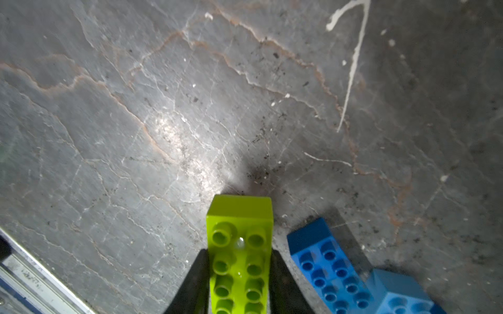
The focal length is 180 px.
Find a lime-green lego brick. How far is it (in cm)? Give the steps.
Pixel: (240, 220)
Edge pixels: (209, 254), (270, 254)
Size in pixels = 270 - 209 = 61 px
True size ~ 3.0 cm
Distance = focal length * true size / size in pixels = 180 * 3.0 / 61 = 8.9 cm
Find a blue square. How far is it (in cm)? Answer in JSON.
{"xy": [317, 253], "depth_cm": 11.9}
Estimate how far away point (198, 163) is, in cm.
12.8
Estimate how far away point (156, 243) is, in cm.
15.5
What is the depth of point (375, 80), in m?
0.102
